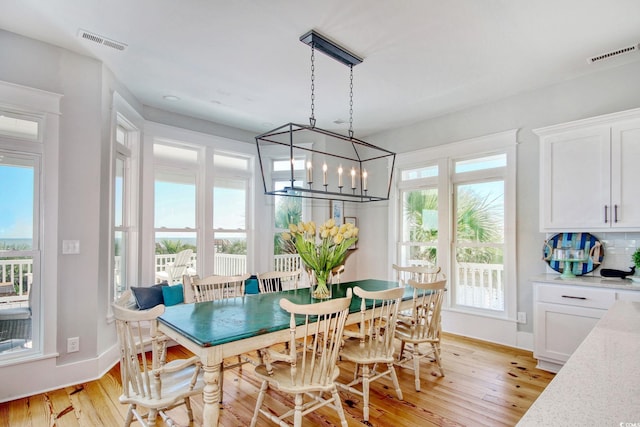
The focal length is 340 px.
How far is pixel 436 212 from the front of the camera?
4750mm

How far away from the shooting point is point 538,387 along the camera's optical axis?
291 centimetres

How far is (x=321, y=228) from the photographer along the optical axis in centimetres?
284

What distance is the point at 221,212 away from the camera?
495 centimetres

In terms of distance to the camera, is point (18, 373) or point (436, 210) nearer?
point (18, 373)

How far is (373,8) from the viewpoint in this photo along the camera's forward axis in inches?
95.0

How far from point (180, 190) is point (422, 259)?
3494 millimetres

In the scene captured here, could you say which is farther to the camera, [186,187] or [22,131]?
[186,187]

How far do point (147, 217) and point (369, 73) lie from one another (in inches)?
121

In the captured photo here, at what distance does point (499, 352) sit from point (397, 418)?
6.36 ft

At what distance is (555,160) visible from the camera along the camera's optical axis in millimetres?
3396

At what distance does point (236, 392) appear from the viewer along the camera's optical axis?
2863 millimetres

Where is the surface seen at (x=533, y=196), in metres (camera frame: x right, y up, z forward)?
(2.39, 0.19, 3.83)

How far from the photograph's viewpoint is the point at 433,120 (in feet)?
15.7

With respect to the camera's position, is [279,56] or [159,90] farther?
[159,90]

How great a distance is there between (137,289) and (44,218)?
1171mm

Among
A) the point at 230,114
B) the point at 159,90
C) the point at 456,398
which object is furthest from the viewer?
the point at 230,114

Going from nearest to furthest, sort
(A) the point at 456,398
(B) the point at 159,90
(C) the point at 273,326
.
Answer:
(C) the point at 273,326, (A) the point at 456,398, (B) the point at 159,90

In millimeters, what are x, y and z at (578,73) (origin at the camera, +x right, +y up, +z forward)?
(2596, 1406, 3441)

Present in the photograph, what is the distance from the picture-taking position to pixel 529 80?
11.8ft

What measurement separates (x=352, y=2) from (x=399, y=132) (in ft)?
9.90

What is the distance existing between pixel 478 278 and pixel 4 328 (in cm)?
481

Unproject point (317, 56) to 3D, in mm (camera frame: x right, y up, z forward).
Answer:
(-22, 1413, 3084)
